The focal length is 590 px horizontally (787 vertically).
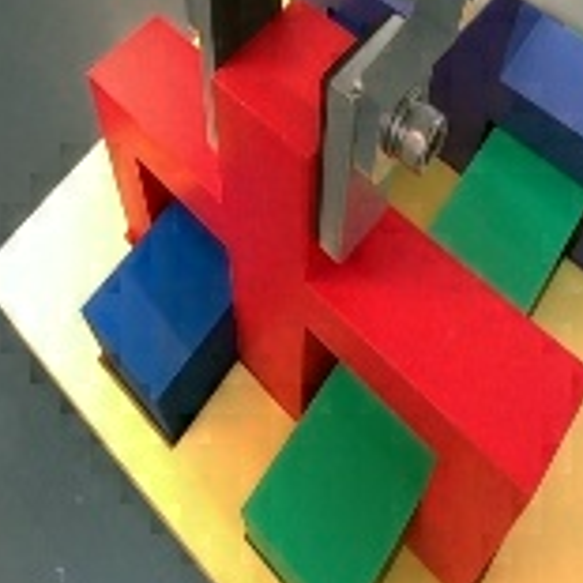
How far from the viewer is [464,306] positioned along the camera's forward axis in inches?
6.11

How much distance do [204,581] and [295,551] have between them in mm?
94

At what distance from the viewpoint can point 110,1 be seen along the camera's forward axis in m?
0.356

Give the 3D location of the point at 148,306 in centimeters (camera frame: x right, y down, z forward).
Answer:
(-4.6, 0.4, 18.7)

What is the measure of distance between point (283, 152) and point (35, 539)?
18.0 cm

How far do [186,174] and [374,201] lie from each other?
2.24 inches

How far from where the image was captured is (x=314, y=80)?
14.1cm

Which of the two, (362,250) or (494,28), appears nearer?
(362,250)

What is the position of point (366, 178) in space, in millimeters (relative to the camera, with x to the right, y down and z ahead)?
(17, -19, 134)

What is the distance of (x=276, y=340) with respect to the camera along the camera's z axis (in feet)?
0.614

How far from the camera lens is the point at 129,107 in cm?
16.9

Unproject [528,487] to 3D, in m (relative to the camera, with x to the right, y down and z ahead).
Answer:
(0.048, 0.030, 0.121)

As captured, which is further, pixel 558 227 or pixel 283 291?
pixel 558 227

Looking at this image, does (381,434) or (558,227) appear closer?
(381,434)

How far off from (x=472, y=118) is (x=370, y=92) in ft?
0.387

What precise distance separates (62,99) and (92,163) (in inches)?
4.16

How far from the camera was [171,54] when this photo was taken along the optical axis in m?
0.178

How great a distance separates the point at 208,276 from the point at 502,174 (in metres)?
0.104

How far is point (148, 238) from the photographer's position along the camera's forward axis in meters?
0.196

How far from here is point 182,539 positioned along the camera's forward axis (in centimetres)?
18.7

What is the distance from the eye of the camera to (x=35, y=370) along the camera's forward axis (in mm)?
267
